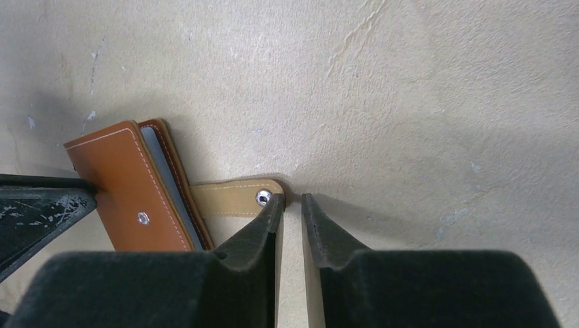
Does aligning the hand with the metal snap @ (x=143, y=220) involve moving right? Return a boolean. False
